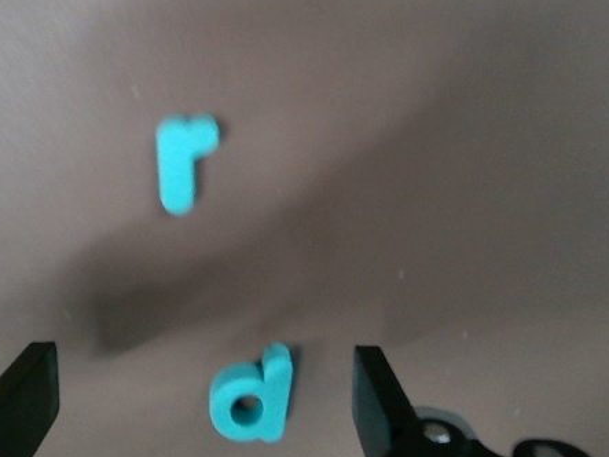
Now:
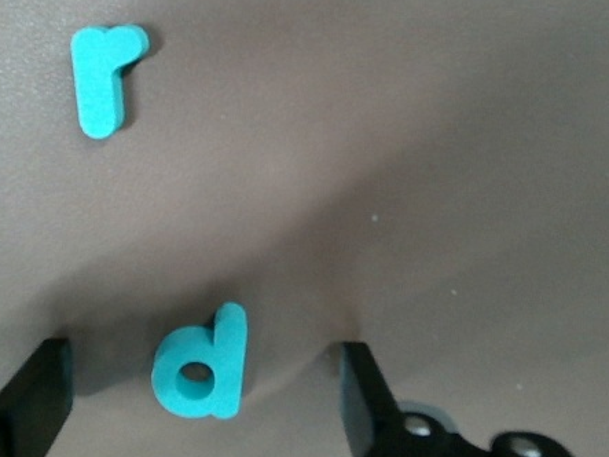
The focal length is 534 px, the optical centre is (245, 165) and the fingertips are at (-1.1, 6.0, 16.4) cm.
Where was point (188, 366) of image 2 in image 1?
[240, 398]
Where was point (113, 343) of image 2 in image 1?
[176, 379]
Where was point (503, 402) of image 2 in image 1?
[520, 412]
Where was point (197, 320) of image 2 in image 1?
[248, 358]
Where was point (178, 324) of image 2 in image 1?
[231, 362]
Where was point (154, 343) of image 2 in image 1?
[211, 378]
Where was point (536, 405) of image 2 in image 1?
[550, 415]
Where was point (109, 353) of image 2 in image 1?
[173, 387]
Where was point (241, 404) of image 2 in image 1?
[285, 429]
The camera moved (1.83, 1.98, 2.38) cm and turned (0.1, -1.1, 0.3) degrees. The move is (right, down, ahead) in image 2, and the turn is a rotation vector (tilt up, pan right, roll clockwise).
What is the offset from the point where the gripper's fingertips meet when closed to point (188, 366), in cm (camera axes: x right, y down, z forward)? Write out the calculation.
Same point in image 1: (240, 398)
Lens distortion: small
Without the rotation = (240, 398) rotated by (-0.1, 1.1, -0.3) degrees = (251, 399)
Parallax in x = 251 − 188 = 63 px
Pixels from centre = 251 − 245 = 6 px
Depth = (focal length × move right − pixels from centre × move ahead) / parallax = (534 × 1.83 − 6 × 2.38) / 63 = (977.22 − 14.28) / 63 = 962.94 / 63 = 15.3 cm
Right of the camera = (x − centre x) × depth / focal length = (188 − 245) × 15.3 / 534 = -1.6 cm
Down from the camera = (y − centre y) × depth / focal length = (366 − 165) × 15.3 / 534 = 5.8 cm
Offset = (right, down, depth) − fingertips = (-1.6, 5.8, 15.3) − (-1.1, 6.0, 16.4) = (-0.5, -0.2, -1.1) cm
If I closed now, would that point be between the fingertips? yes
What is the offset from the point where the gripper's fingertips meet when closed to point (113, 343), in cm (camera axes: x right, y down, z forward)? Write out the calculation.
Same point in image 1: (176, 379)
Lens distortion: small
Without the rotation = (176, 379) rotated by (-0.1, 1.1, -0.3) degrees = (187, 380)
Parallax in x = 187 − 113 = 74 px
Pixels from centre = 187 − 245 = -58 px
Depth = (focal length × move right − pixels from centre × move ahead) / parallax = (534 × 1.83 − (-58) × 2.38) / 74 = (977.22 − (-138.04)) / 74 = 1115.26 / 74 = 15.1 cm
Right of the camera = (x − centre x) × depth / focal length = (113 − 245) × 15.1 / 534 = -3.7 cm
Down from the camera = (y − centre y) × depth / focal length = (343 − 165) × 15.1 / 534 = 5.0 cm
Offset = (right, down, depth) − fingertips = (-3.7, 5.0, 15.1) − (-1.1, 6.0, 16.4) = (-2.6, -1.0, -1.3) cm
If I closed now, would that point be between the fingertips? maybe
